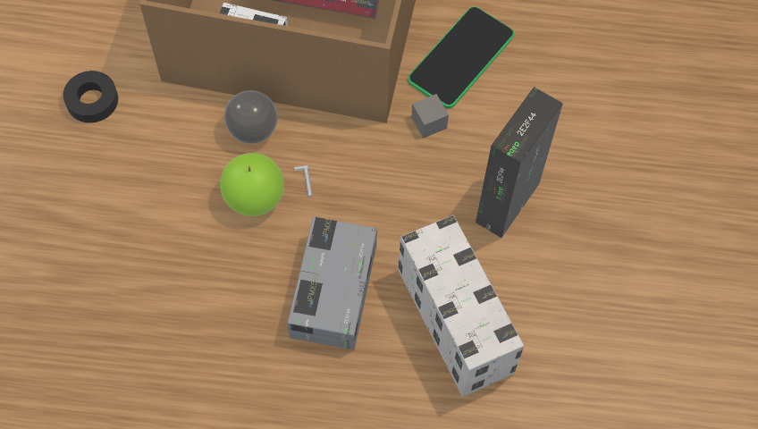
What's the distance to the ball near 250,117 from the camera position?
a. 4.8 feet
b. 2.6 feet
a.
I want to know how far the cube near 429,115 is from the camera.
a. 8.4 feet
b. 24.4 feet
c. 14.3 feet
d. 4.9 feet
d.
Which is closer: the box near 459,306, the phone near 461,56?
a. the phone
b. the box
b.
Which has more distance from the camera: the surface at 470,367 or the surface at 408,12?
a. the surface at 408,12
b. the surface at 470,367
a.
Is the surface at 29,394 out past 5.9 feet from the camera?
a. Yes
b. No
b.
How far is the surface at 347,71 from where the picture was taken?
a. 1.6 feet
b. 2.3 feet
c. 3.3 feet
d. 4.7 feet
d.
